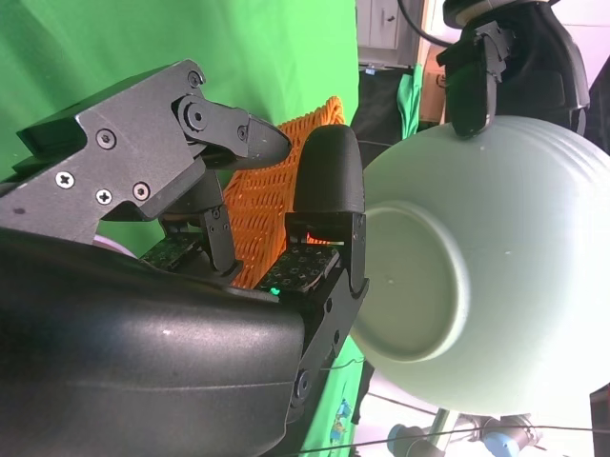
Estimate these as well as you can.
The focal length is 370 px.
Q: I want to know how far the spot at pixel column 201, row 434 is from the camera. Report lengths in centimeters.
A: 7.5
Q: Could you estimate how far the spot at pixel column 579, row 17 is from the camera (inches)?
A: 73.7
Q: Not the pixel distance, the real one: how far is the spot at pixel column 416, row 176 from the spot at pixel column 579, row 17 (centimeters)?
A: 236.7
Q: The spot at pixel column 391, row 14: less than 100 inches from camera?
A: Yes
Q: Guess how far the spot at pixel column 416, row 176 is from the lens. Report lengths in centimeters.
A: 20.6
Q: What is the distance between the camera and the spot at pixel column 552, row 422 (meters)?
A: 1.598
